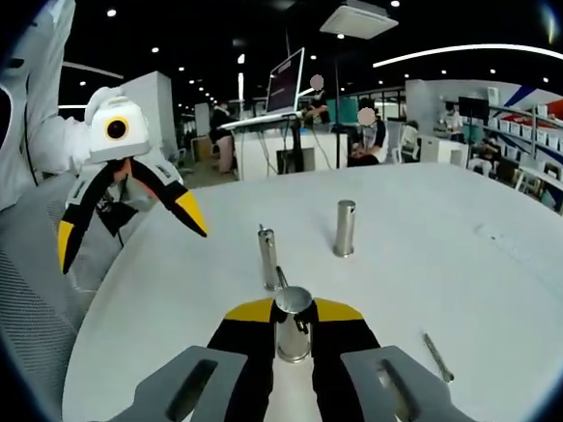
Question: Tell me which of pixel (239,106) and pixel (185,319) sits nearer to the lens.
Answer: Pixel (185,319)

Question: Is distance camera to pixel (241,226) smaller than 30 inches?
Answer: Yes

Question: Compute the depth of pixel (239,89) in camera coordinates.
Answer: 169.9 inches

Question: Of the two, pixel (225,268) and pixel (436,227), which is closest to the camera?
Answer: Pixel (225,268)

Question: i need the depth for pixel (428,270)
Answer: 7.2 inches

Question: Please determine how far apart pixel (185,319) and pixel (241,226) are.
Answer: 7.1 inches

